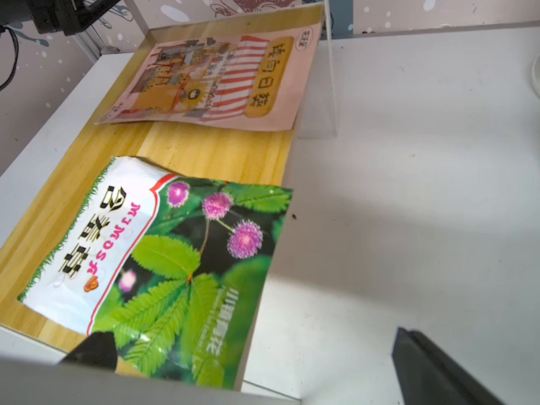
sideways alignment to the pink striped packet seen at [218, 80] = left by 3.0 cm
end effector to the pink striped packet seen at [218, 80] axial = 18.8 cm
wrist-cam vertical offset from the tool axis to the pink striped packet seen at [218, 80] = up by 4.5 cm
